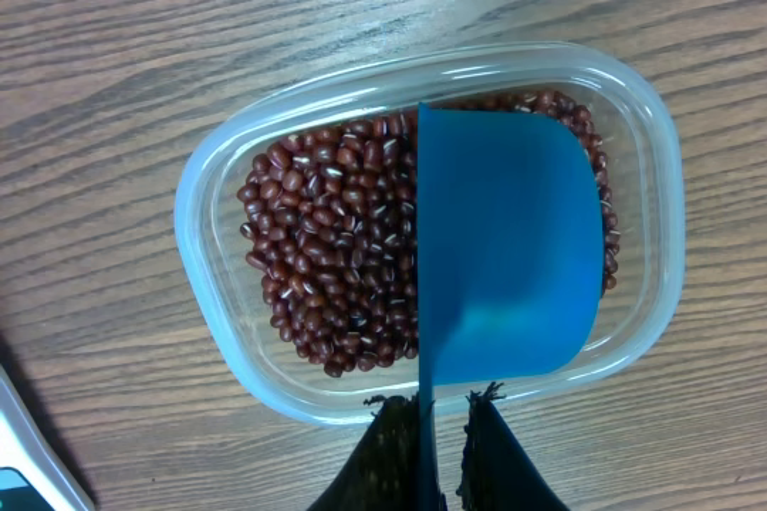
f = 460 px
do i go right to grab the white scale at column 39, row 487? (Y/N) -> N
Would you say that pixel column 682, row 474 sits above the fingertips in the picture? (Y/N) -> N.
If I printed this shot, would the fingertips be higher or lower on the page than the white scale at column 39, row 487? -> The fingertips are higher in the shot.
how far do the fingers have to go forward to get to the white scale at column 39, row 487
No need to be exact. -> To be level with the white scale at column 39, row 487, the gripper must still advance 4 in.
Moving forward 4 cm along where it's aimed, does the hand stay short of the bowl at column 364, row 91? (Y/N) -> Y
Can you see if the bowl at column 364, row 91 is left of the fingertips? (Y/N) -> Y
